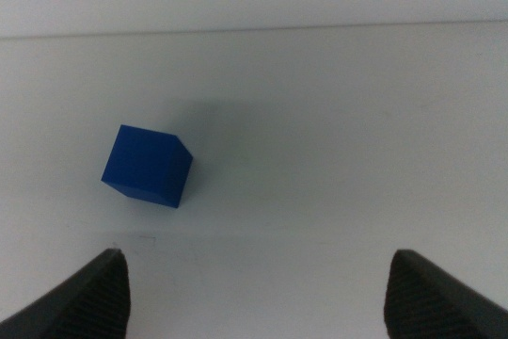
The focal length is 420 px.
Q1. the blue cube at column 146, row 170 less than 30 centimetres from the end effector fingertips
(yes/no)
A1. Yes

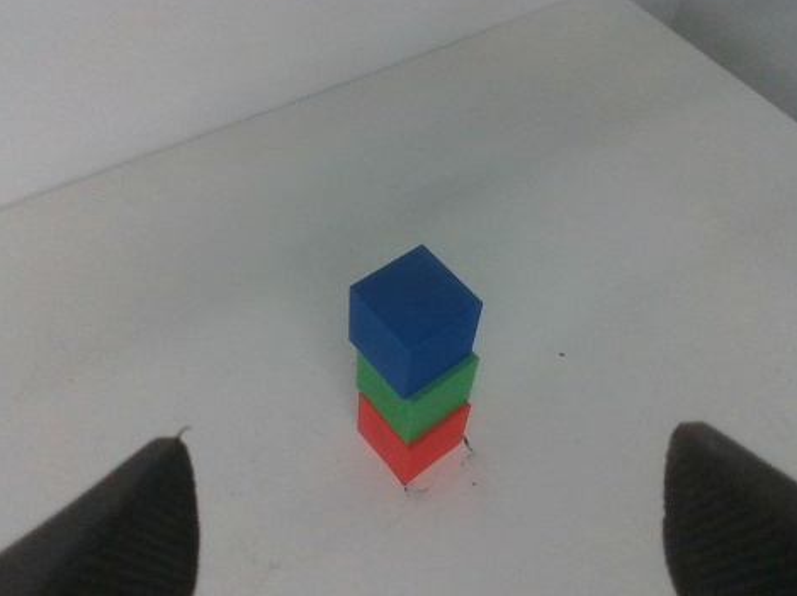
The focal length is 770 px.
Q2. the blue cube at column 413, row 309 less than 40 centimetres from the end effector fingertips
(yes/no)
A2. Yes

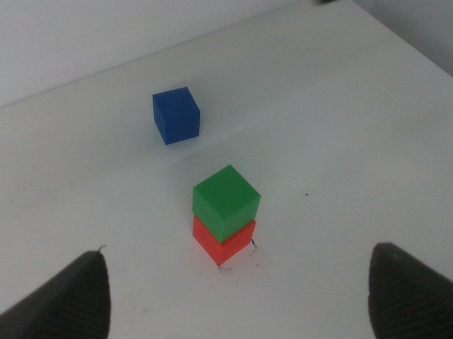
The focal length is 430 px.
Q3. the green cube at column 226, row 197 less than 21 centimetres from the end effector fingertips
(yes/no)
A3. No

